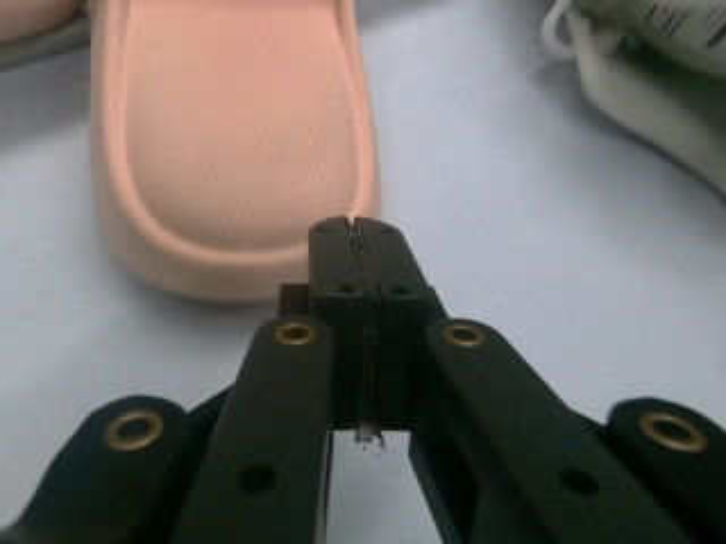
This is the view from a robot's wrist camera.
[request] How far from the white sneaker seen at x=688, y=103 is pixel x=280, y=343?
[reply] 22.5 centimeters
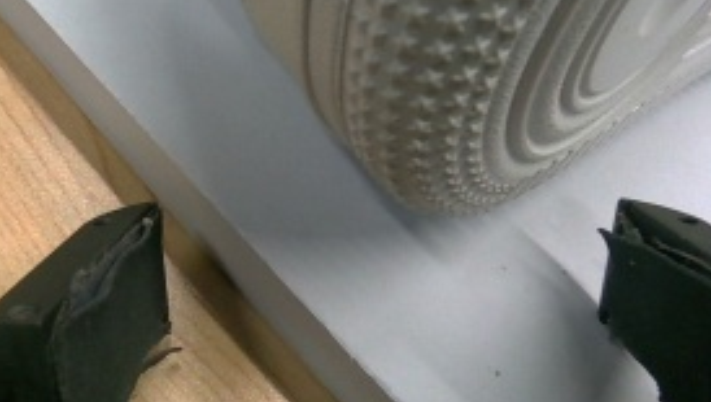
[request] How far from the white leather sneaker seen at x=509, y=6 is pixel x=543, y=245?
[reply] 6.9 centimeters
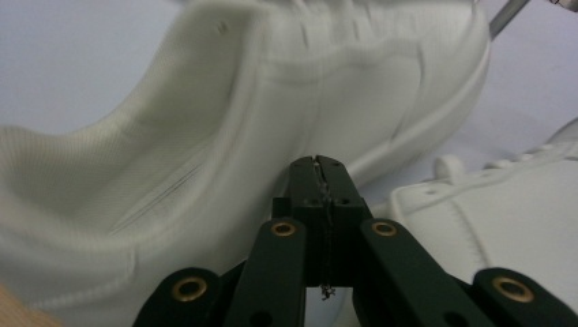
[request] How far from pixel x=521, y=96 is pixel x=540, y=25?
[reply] 13.5 centimeters
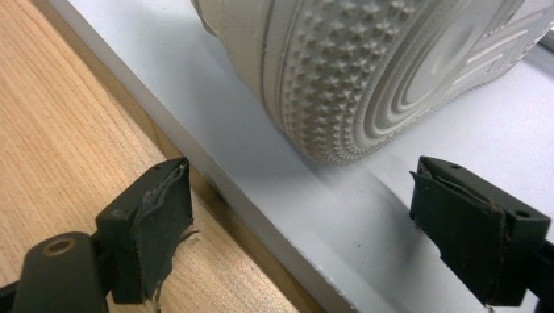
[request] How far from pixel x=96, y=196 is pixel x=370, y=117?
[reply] 9.5 centimeters
